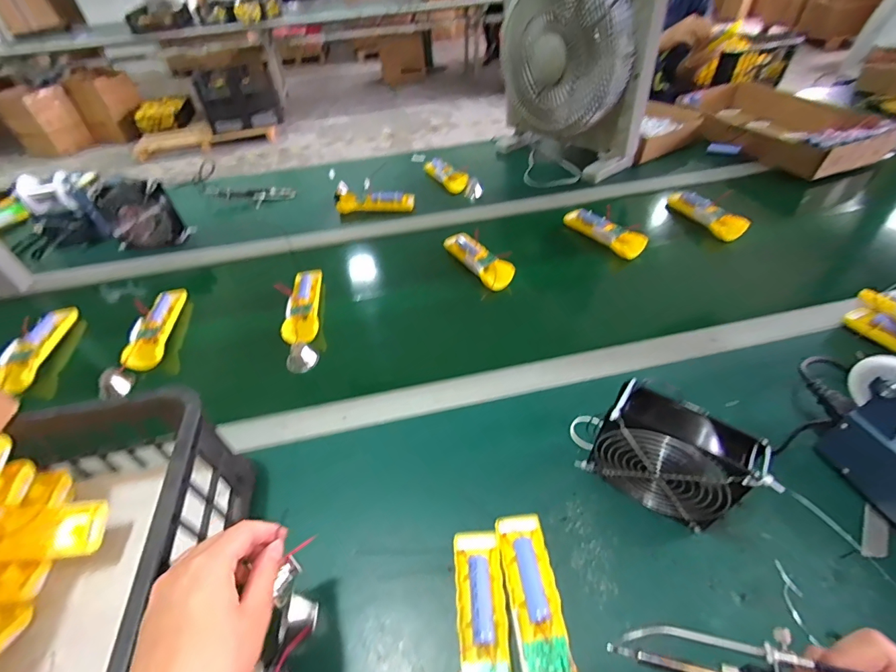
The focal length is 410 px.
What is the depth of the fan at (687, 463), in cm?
39.2
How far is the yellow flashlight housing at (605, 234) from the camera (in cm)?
77.1
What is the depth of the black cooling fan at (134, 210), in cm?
81.0
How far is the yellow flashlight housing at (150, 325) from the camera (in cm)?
65.1
